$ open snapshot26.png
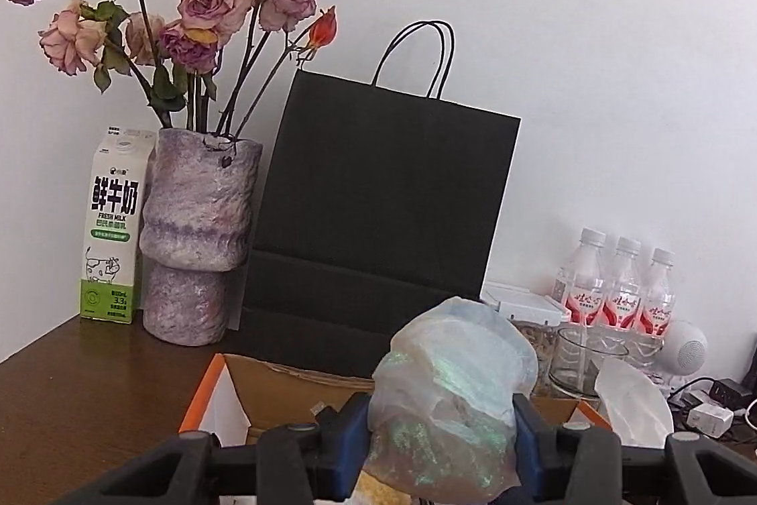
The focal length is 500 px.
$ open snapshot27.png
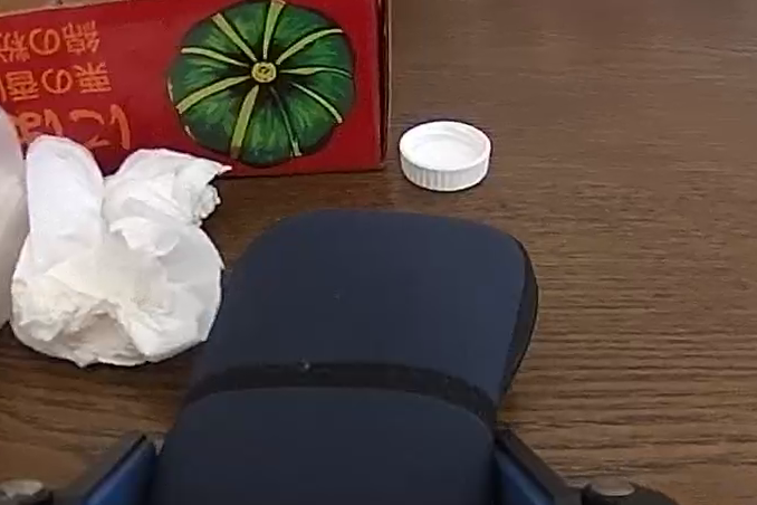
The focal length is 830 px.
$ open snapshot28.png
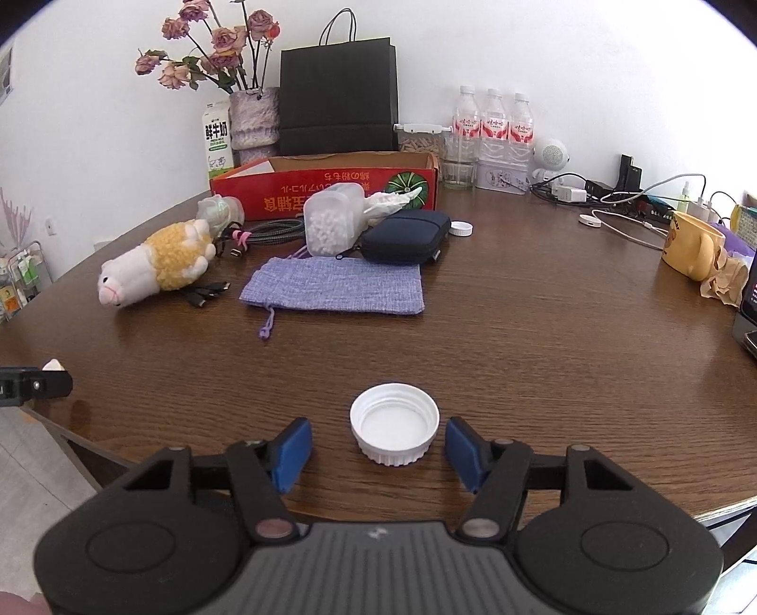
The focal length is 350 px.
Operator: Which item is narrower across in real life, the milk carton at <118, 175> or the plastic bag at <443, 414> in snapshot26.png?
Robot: the plastic bag
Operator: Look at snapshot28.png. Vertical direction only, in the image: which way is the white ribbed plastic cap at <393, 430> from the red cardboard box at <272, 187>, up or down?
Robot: down
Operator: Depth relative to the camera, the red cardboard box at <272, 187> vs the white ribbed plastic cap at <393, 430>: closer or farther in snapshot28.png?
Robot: farther
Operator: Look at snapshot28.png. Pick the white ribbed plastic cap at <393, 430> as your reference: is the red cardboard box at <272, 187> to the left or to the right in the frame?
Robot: left
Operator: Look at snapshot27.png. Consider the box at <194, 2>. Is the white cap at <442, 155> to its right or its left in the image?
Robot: right
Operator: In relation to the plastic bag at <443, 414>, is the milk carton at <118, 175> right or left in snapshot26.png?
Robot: left
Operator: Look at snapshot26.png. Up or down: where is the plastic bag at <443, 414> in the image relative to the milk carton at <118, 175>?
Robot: down
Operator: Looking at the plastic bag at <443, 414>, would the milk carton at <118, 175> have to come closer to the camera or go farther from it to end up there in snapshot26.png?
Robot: closer
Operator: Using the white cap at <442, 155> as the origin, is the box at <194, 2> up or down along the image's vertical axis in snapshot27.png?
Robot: up
